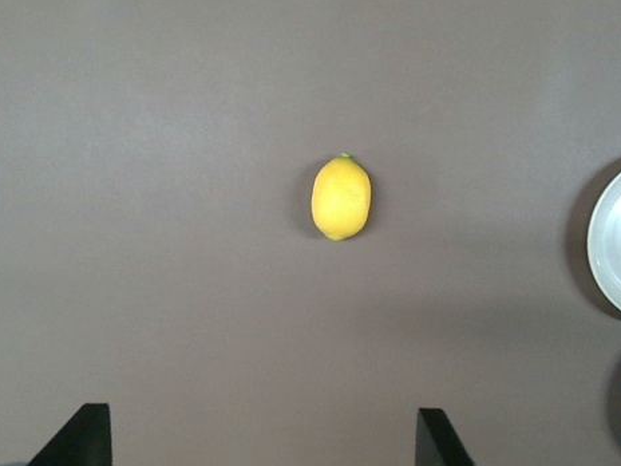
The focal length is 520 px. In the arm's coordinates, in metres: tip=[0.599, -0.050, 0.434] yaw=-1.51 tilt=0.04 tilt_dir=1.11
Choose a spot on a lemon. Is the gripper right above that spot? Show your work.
Lemon: at (341, 184)
Where the gripper would land: (304, 265)
Error right in the picture ≈ 0.042 m
Error up in the picture ≈ 0.092 m
Picture right, in the arm's axes = (cos(yaw), sin(yaw)) = (cos(-1.51), sin(-1.51)) = (0.061, -0.998)
Picture up, in the arm's axes = (-sin(yaw), cos(yaw)) = (0.998, 0.061)
Move = error right × picture right + error up × picture up = 0.042 × (0.061, -0.998) + 0.092 × (0.998, 0.061) = (0.094, -0.036) m
Target = tip + move = (0.599, -0.050) + (0.094, -0.036) = (0.693, -0.086) m
Distance to move = √(0.094² + (-0.036)²) = 0.101 m
Lined up (within 0.02 m)? 0.101 ≥ 0.02, so no
